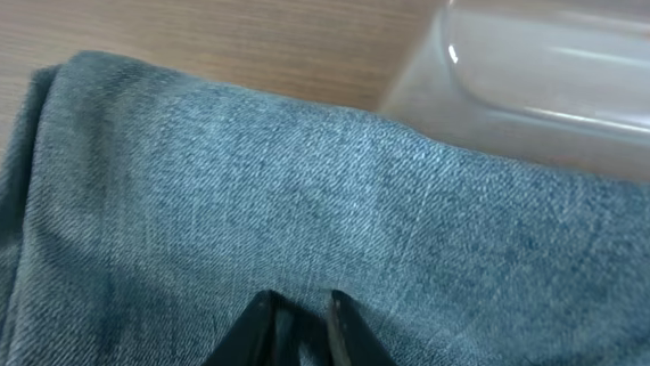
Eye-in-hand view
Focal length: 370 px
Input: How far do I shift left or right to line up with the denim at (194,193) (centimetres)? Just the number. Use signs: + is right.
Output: -3.3
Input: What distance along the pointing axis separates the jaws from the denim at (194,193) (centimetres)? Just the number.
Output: 2.8
